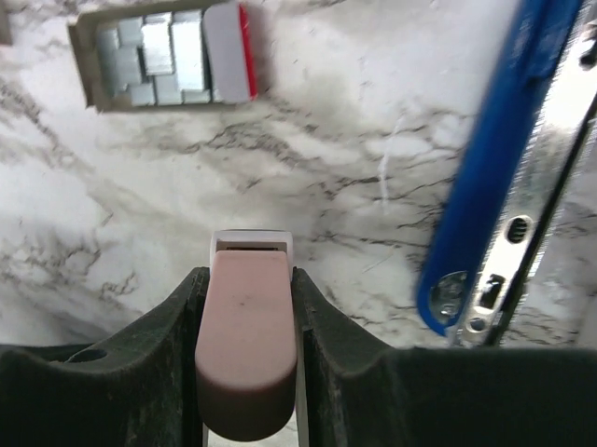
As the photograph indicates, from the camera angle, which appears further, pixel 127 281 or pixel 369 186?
pixel 127 281

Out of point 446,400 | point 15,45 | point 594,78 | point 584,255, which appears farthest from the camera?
point 15,45

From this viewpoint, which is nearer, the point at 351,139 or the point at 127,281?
the point at 351,139

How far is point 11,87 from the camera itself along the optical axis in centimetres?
19.4

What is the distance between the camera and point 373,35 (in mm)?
149

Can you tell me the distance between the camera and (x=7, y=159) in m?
0.212

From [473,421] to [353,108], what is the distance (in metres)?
0.142

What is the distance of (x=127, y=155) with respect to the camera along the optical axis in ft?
0.630

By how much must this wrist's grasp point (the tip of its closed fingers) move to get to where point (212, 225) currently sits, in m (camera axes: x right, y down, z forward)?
(-0.025, -0.019, 0.047)

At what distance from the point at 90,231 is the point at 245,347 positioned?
15.7cm

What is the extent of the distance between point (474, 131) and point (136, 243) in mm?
167

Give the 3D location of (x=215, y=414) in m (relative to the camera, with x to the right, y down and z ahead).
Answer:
(-0.019, 0.044, 0.091)

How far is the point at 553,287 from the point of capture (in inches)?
6.58

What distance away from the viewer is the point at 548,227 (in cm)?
13.2

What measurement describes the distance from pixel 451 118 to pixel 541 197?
43mm

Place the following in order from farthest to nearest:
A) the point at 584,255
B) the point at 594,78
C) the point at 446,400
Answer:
the point at 584,255 → the point at 594,78 → the point at 446,400

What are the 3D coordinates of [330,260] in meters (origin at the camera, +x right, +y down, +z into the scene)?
(0.014, 0.017, 0.186)

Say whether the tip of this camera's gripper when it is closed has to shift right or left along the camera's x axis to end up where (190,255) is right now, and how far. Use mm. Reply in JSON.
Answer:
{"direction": "left", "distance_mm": 39}

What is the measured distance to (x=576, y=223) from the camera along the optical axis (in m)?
0.156

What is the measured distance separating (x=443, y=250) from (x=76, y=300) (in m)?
0.212

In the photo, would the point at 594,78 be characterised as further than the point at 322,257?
No

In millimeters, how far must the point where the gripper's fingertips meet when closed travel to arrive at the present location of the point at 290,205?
45

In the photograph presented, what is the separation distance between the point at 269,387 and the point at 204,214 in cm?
11.9

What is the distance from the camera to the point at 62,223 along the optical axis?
0.219 m

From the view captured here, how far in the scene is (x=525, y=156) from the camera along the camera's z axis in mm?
127

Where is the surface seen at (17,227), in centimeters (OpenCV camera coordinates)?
(-16.9, 0.3, 22.9)

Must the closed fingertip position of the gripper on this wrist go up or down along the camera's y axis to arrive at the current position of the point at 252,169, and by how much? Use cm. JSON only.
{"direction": "up", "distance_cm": 4.4}
